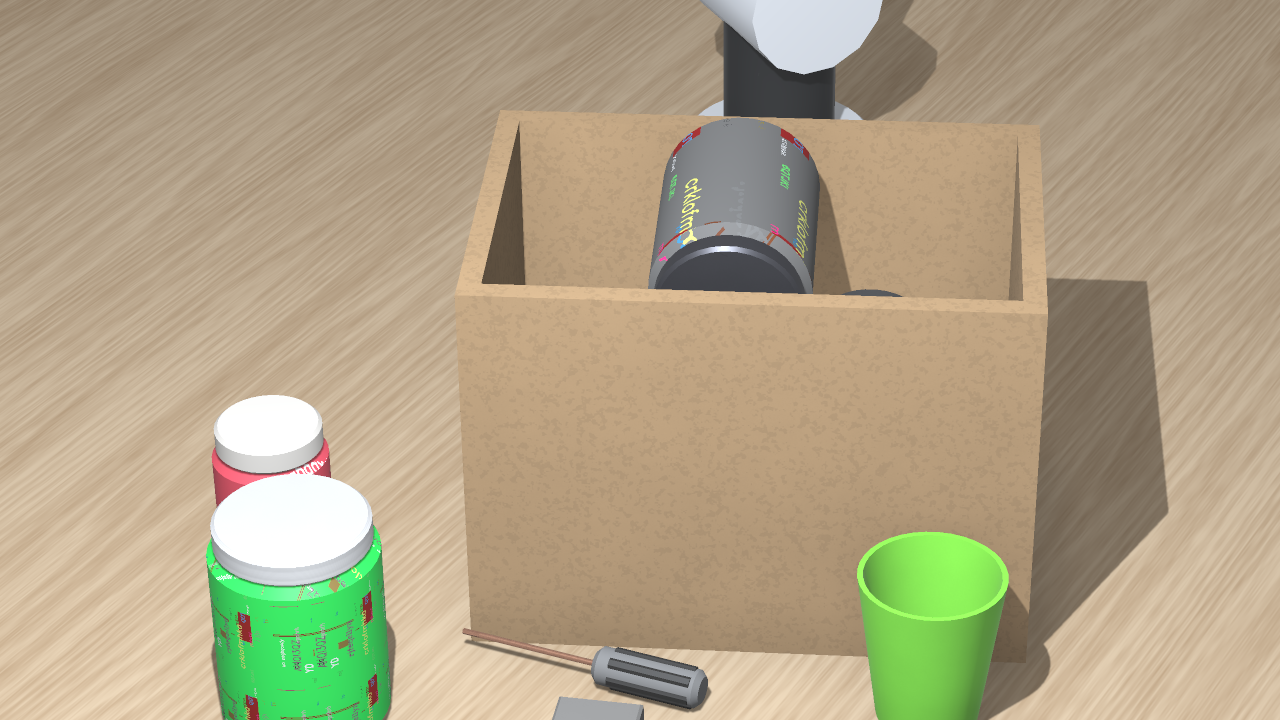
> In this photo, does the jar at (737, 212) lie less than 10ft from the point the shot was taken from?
yes
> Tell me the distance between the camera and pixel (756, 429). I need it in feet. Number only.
5.6
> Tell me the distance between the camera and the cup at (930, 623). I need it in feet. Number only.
5.5
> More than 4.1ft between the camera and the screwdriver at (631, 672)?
yes
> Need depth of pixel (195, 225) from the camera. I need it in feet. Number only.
7.2
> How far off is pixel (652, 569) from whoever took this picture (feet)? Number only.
5.8
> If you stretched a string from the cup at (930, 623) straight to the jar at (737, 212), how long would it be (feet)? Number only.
0.8
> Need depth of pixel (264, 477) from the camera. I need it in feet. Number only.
5.7
